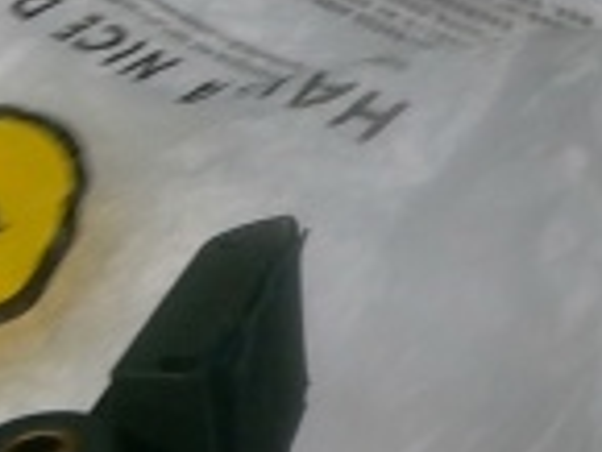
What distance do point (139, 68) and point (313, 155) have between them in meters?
0.075

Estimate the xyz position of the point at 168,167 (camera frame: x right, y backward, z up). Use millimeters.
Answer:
(-35, -253, 15)

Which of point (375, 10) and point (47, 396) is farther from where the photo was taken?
point (375, 10)

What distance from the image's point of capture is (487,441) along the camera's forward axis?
17.8cm

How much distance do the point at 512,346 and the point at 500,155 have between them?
0.191 ft

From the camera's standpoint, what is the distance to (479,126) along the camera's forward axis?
23.7 centimetres

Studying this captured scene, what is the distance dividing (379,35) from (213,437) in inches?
8.42

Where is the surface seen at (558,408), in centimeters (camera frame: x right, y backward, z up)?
(5.3, -18.0, -3.8)

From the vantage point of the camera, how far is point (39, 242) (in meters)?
0.237

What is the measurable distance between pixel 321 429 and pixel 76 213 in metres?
0.096

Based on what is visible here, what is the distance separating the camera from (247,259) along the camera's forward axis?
93mm

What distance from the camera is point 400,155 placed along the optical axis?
0.240 meters

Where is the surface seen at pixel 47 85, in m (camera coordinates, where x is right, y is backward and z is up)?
(-0.076, -0.295, 0.043)

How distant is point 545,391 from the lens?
18.3 centimetres

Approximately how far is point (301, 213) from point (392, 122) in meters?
0.039

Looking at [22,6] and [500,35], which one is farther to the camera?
[22,6]

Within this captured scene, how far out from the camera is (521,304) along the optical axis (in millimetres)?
199

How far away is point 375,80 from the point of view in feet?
0.854

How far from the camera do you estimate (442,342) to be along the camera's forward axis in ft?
0.648

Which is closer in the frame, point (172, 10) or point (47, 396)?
point (47, 396)

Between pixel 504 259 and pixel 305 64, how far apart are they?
0.099 meters
